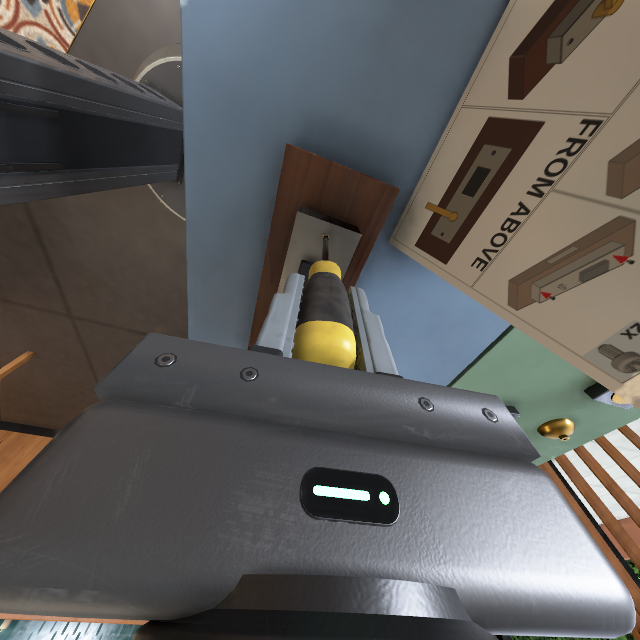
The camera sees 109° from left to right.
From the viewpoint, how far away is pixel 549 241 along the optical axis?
198 millimetres

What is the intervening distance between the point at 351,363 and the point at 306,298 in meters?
0.04

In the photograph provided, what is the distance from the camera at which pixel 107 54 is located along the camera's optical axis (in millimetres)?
807

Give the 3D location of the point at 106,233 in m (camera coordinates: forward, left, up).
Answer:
(1.179, 1.121, 0.454)

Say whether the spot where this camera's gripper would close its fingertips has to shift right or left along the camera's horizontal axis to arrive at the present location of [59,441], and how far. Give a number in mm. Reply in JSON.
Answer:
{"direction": "left", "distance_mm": 48}

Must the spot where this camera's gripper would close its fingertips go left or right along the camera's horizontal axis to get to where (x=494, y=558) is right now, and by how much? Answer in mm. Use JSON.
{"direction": "right", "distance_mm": 28}

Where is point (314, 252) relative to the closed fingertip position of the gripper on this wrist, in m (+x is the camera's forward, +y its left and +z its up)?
(0.124, 0.010, 0.065)

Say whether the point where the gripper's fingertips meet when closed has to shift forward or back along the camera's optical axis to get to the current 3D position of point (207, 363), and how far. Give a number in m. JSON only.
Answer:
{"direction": "back", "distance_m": 0.093}

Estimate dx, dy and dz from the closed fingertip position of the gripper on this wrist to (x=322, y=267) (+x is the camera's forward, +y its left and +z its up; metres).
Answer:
(0.007, 0.001, 0.019)

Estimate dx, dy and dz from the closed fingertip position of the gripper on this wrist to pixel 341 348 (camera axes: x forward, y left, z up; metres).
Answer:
(-0.060, -0.006, -0.030)

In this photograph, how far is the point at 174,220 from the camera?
1.13m

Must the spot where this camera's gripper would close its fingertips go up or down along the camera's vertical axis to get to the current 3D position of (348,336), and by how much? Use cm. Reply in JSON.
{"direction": "down", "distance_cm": 2.5}

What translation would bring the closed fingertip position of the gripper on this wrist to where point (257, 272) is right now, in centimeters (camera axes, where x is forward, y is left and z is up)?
(23.0, 10.9, 6.3)

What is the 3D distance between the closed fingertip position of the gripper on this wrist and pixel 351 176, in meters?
0.19

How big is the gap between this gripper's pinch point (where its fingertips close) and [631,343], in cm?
23.0

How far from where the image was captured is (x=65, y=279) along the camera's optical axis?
52.93 inches

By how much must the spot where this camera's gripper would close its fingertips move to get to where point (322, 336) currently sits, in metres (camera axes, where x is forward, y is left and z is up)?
(-0.060, 0.002, -0.025)

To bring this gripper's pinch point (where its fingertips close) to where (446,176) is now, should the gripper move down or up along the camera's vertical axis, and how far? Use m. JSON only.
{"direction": "up", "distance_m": 0.152}

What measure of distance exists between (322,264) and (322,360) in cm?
8.9

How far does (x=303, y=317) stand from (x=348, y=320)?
21 mm
